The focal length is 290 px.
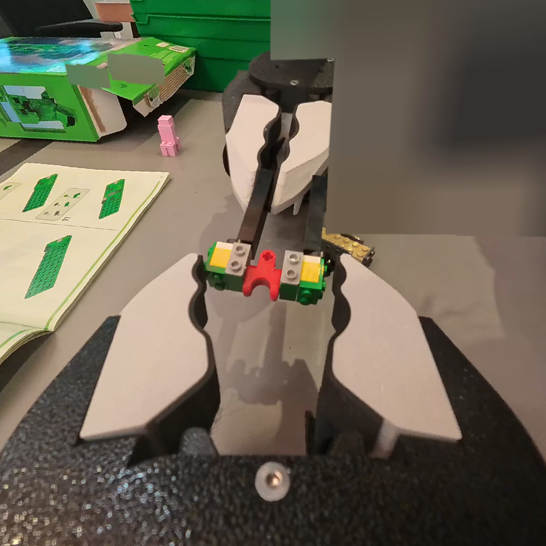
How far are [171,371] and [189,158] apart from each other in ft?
1.10

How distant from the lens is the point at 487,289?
0.711 ft

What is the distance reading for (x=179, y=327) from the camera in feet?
0.28

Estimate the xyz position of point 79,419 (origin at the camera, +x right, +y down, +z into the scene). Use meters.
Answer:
(-0.041, 0.031, 0.062)

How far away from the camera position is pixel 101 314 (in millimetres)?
201

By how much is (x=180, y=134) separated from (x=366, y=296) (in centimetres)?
39.5

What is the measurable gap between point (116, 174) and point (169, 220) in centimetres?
11.1

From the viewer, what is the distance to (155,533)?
0.04 meters

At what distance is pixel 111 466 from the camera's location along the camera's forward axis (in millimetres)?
54

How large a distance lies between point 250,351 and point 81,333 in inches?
4.44

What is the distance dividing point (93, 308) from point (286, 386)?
145 mm

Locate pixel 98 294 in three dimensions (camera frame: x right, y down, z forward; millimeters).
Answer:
(-129, 15, 214)

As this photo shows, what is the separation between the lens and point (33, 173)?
0.33m

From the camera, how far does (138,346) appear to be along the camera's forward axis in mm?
79

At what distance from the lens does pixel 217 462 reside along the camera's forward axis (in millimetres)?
51

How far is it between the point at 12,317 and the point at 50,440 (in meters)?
0.19

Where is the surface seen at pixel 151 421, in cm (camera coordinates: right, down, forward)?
(-2.6, 3.1, 6.2)

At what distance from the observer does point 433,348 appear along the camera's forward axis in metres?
0.08
